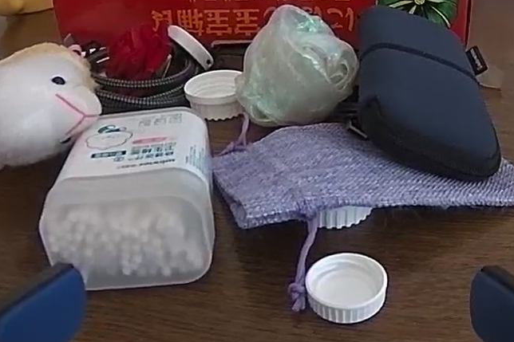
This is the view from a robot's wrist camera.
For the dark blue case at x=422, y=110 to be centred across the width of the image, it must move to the left.
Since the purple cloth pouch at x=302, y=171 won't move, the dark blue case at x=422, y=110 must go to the left in the image to meet it.
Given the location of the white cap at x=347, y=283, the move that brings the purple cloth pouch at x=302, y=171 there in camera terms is 0.6in to the right, 1.5in down and 1.6in back.
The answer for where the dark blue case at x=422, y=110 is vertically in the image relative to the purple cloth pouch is up.
